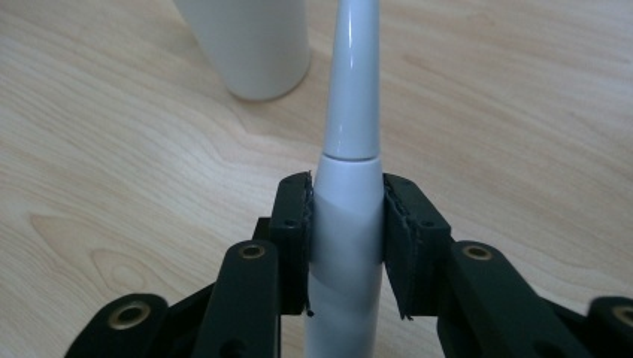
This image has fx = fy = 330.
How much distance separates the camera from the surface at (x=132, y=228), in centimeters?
Approx. 21 cm.
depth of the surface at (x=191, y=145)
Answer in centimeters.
Approx. 23 cm.
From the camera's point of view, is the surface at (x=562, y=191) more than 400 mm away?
Nope.
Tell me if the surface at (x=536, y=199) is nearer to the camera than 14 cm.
Nope.
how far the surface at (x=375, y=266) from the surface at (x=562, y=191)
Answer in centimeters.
Approx. 17 cm.
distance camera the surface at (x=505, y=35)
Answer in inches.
Approx. 9 in.
